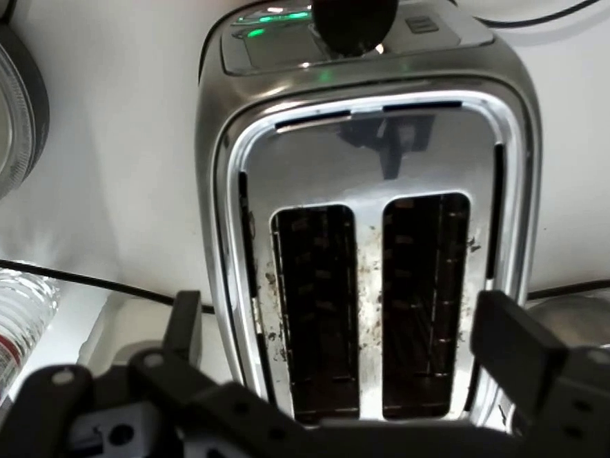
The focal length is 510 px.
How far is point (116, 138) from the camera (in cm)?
39.4
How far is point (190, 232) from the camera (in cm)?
43.2
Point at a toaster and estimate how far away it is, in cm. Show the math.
Pixel: (367, 150)
Edge pixels: (201, 212), (536, 212)
Size in pixels = 536 - 201 = 335 px
True size ≈ 14.3 cm
Distance = focal length × true size / size in pixels = 510 × 14.3 / 335 = 21.8 cm
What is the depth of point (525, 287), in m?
0.236
